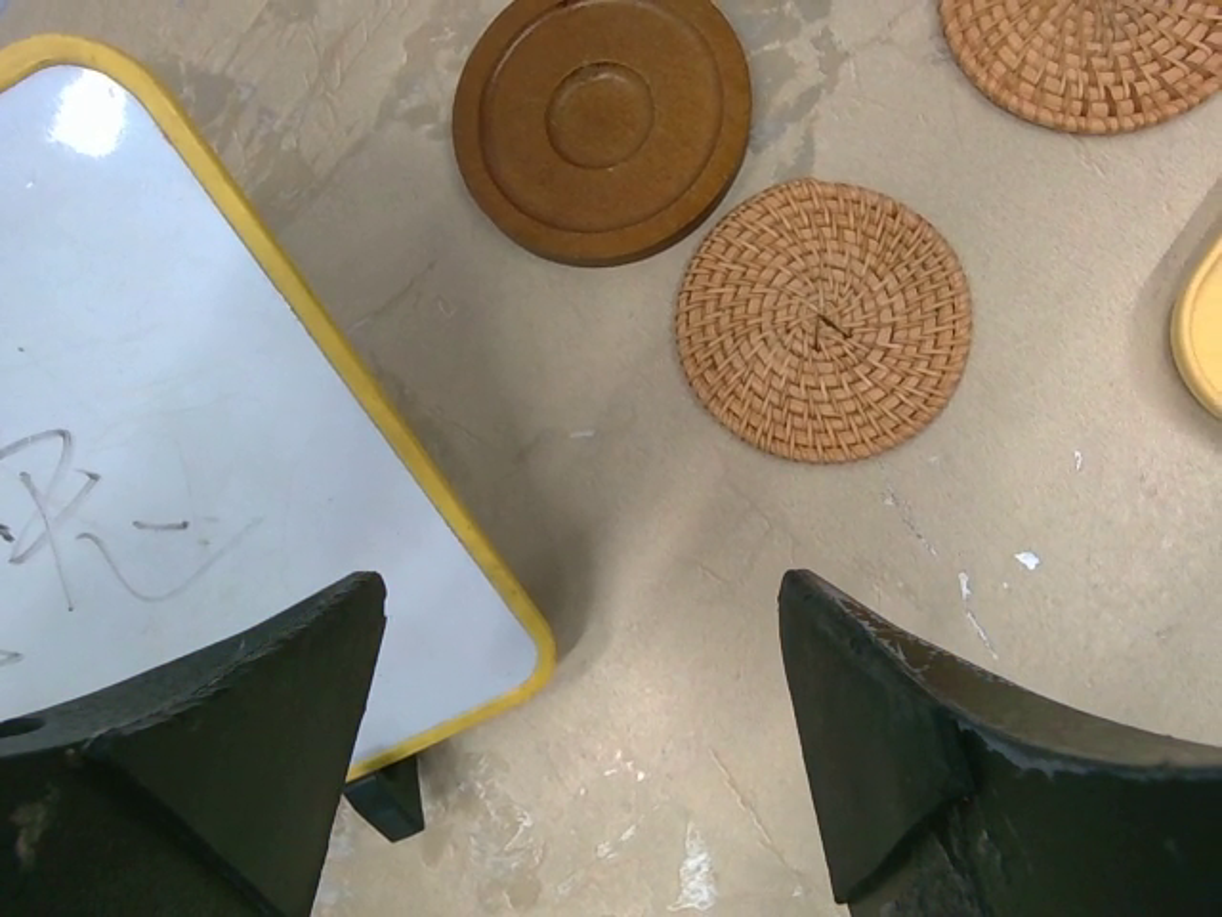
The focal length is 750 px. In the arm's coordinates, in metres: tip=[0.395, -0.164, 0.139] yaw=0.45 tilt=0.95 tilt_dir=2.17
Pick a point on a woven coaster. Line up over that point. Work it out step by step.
Woven coaster: pixel (825, 316)
Going straight down, the gripper lands at: (661, 569)
Error right in the picture ≈ 0.059 m
Error up in the picture ≈ 0.086 m
Picture right, in the arm's axes = (cos(yaw), sin(yaw)) = (cos(0.45), sin(0.45)) = (0.900, 0.435)
Picture up, in the arm's axes = (-sin(yaw), cos(yaw)) = (-0.435, 0.900)
Move = error right × picture right + error up × picture up = 0.059 × (0.900, 0.435) + 0.086 × (-0.435, 0.900) = (0.016, 0.103) m
Goal = tip + move = (0.395, -0.164) + (0.016, 0.103) = (0.411, -0.061) m
Length of the move = √(0.016² + 0.103²) = 0.104 m
Already lined up (within 0.02 m)? 0.104 ≥ 0.02, so no
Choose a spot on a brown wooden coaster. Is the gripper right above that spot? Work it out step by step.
Brown wooden coaster: pixel (604, 109)
Going straight down, the gripper lands at: (661, 569)
Error right in the picture ≈ -0.017 m
Error up in the picture ≈ 0.167 m
Picture right, in the arm's axes = (cos(yaw), sin(yaw)) = (cos(0.45), sin(0.45)) = (0.900, 0.435)
Picture up, in the arm's axes = (-sin(yaw), cos(yaw)) = (-0.435, 0.900)
Move = error right × picture right + error up × picture up = -0.017 × (0.900, 0.435) + 0.167 × (-0.435, 0.900) = (-0.088, 0.143) m
Goal = tip + move = (0.395, -0.164) + (-0.088, 0.143) = (0.307, -0.021) m
Length of the move = √((-0.088)² + 0.143²) = 0.168 m
Lined up (within 0.02 m)? 0.168 ≥ 0.02, so no
